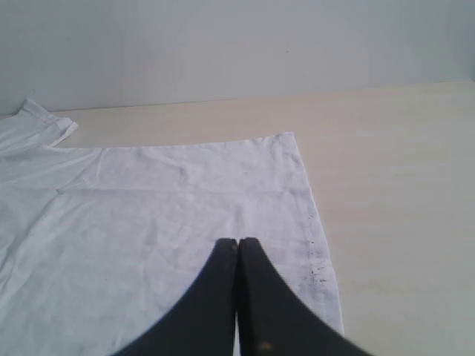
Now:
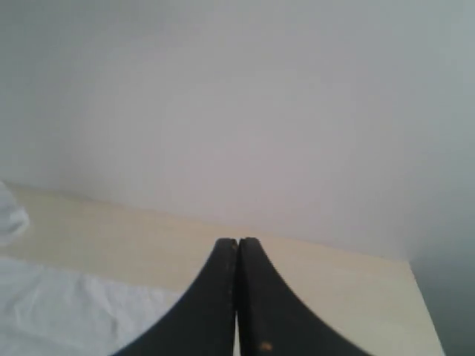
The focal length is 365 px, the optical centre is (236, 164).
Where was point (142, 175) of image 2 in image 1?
[169, 55]
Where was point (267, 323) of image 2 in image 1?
on the gripper
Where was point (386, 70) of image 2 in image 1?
out of view
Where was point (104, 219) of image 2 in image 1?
[148, 115]
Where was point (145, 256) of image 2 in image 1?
[195, 127]
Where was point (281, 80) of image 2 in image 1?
out of view
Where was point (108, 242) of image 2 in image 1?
[157, 126]
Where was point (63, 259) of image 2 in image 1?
[118, 143]
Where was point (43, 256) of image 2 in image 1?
[99, 146]
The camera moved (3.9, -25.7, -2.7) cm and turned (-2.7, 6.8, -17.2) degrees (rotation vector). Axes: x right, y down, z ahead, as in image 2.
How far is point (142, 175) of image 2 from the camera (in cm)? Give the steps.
In image 1: (169, 55)
Lens distortion: small
Without the rotation = (169, 55) rotated by (2.7, -6.8, 17.2) degrees = (162, 11)
Shift in y = 11 - 175 = -164 px
Pixels from centre = 11 - 164 = -153 px
Depth = (focal length · move down - pixels from centre · move ahead) / shift = (365 · (-25.7) - (-153) · (-2.7)) / (-164) = (-9380.5 - 413.1) / (-164) = -9793.6 / (-164) = 59.7 cm
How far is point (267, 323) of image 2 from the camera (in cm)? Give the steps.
In image 1: it moves with the camera, so can't triangulate
Depth by eye ≈ 7.0 cm
